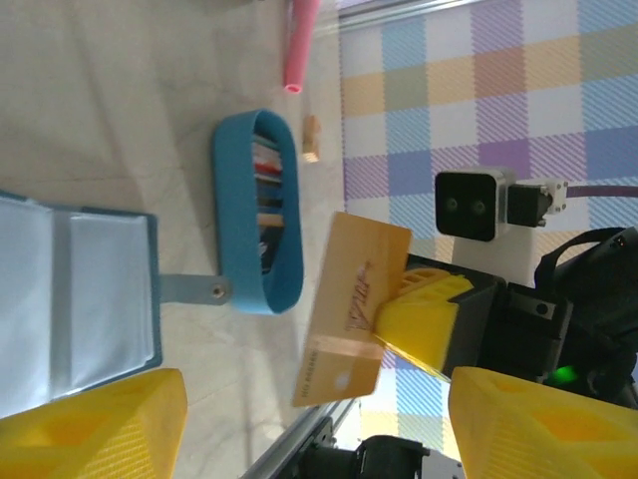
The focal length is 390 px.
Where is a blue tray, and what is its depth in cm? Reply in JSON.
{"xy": [242, 249], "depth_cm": 33.3}
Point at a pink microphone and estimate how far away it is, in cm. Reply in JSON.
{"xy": [297, 59], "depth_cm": 50.2}
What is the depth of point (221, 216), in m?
0.338
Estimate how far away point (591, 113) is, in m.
0.687
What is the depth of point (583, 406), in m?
0.070
